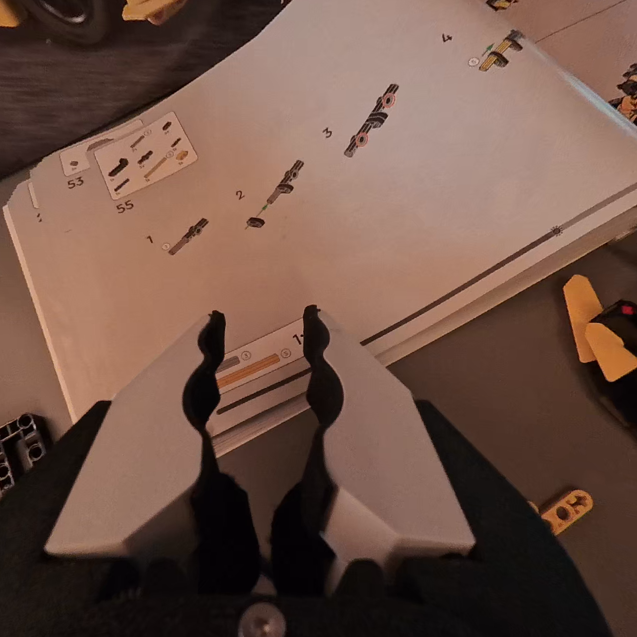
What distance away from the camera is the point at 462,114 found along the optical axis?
0.626 ft

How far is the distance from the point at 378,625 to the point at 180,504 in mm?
37

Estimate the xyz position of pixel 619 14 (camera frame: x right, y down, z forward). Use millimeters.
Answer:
(163, -167, 264)

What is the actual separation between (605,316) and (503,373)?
0.041 metres

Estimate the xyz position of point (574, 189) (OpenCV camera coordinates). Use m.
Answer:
(0.095, -0.048, 0.170)

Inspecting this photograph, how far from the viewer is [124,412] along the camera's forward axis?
3.26 inches

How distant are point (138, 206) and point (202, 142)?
5.2 cm

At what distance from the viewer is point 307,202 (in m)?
0.202

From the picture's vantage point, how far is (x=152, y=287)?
0.188 meters

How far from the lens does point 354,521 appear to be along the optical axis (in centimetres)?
6.5

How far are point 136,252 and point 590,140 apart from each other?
205 mm

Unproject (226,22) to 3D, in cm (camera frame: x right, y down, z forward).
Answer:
(-5.7, -16.9, 23.7)

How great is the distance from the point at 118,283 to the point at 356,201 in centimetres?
12.6

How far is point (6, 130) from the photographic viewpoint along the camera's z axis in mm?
202

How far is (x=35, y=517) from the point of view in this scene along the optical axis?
5.7 centimetres

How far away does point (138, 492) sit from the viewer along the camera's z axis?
6.4 cm

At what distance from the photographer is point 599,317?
0.171 m
